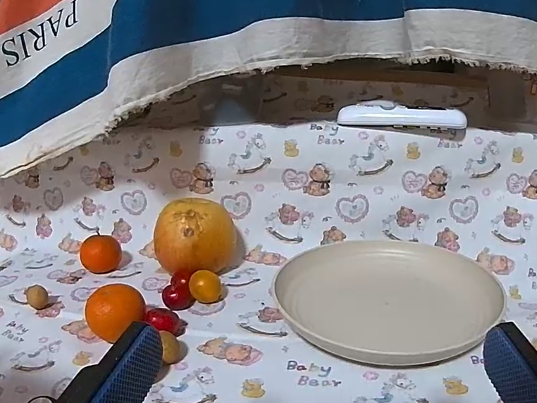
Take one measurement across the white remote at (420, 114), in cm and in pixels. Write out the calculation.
Actual span ~ 13.9 cm
Opposite edges: (338, 111), (465, 117)
Span in the image = sqrt((465 - 338)**2 + (117 - 111)**2) = 127 px
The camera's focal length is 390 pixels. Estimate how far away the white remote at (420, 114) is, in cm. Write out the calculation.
Depth = focal length * actual span / span in the image = 390 * 13.9 / 127 = 42.7 cm
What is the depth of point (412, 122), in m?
0.399
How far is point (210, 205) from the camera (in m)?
0.378
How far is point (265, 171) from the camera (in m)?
0.425
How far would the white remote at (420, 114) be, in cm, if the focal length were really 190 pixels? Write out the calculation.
Depth = focal length * actual span / span in the image = 190 * 13.9 / 127 = 20.8 cm
